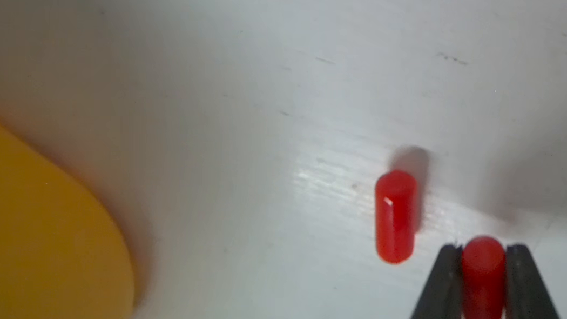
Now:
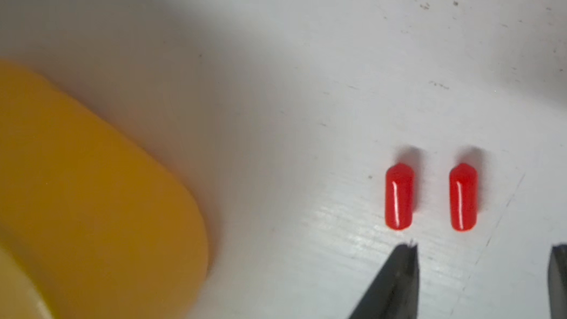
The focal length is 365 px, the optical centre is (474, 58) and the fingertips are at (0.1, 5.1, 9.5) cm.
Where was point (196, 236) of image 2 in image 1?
[118, 257]
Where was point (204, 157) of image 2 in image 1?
[126, 156]
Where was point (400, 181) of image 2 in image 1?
[396, 198]
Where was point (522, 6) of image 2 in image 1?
out of view
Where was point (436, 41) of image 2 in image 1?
out of view
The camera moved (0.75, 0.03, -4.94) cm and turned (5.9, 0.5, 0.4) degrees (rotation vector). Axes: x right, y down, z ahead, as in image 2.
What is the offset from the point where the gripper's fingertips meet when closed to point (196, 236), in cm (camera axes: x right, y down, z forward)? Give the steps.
Match in image 1: (118, 257)
Lens distortion: small
Corrected for the turn = (118, 257) rotated by (-5.9, -0.5, -0.4) degrees = (89, 314)
Parallax in x = 89 - 196 = -107 px
Pixels from centre = 89 - 474 = -385 px
Depth = (focal length * move right - pixels from centre * move ahead) / parallax = (365 * 0.75 - (-385) * (-4.94)) / (-107) = (273.75 - 1901.9) / (-107) = -1628.15 / (-107) = 15.2 cm
Right of the camera ~ -11.7 cm
Down from the camera ~ 6.9 cm
From the fingertips = (right, down, depth) - fingertips = (-11.7, 6.9, 15.2) - (0.1, 5.1, 9.5) = (-11.8, 1.8, 5.7) cm
Is that point where the fingertips would close? no
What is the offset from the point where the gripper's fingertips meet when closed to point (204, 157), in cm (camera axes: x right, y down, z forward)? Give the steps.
Match in image 1: (126, 156)
Lens distortion: small
Corrected for the turn = (126, 156) rotated by (-5.9, -0.5, -0.4) degrees = (109, 201)
Parallax in x = 109 - 204 = -95 px
Pixels from centre = 109 - 474 = -365 px
Depth = (focal length * move right - pixels from centre * move ahead) / parallax = (365 * 0.75 - (-365) * (-4.94)) / (-95) = (273.75 - 1803.1) / (-95) = -1529.35 / (-95) = 16.1 cm
Right of the camera ~ -12.0 cm
Down from the camera ~ 4.1 cm
From the fingertips = (right, down, depth) - fingertips = (-12.0, 4.1, 16.1) - (0.1, 5.1, 9.5) = (-12.1, -1.0, 6.6) cm
Is that point where the fingertips would close? no
